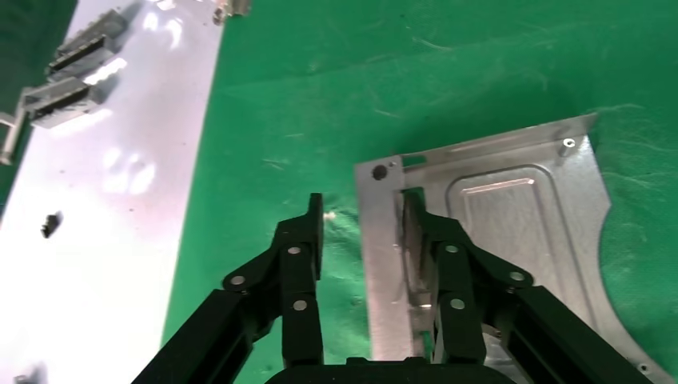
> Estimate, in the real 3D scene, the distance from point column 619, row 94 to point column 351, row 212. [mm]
151 mm.
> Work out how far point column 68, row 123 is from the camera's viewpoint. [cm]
57.7 cm.
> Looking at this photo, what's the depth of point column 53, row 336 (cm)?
44.7 cm.
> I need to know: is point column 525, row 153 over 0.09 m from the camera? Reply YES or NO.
YES.
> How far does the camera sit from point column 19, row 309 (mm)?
483 mm.
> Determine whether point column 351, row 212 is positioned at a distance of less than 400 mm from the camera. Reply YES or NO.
YES.
